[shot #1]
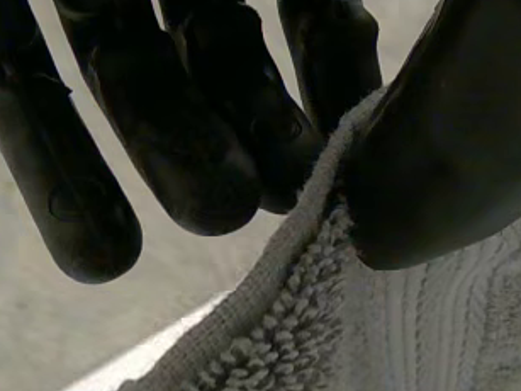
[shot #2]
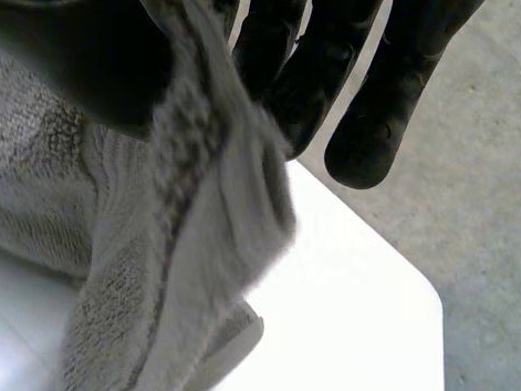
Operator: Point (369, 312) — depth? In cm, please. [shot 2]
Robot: 53.7
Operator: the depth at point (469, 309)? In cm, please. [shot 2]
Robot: 71.4
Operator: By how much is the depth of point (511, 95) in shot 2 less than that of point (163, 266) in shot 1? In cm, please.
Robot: 13.8
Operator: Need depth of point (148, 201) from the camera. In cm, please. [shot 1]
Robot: 73.4
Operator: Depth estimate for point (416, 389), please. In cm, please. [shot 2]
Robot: 49.0
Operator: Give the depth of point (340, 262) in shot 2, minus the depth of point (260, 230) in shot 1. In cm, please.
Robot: -21.4
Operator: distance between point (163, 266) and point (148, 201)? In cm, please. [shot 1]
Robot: 7.3
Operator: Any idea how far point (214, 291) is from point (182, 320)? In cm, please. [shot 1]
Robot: 5.1
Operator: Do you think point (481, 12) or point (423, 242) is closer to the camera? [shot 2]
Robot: point (481, 12)
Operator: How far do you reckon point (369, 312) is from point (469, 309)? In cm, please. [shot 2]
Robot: 26.8
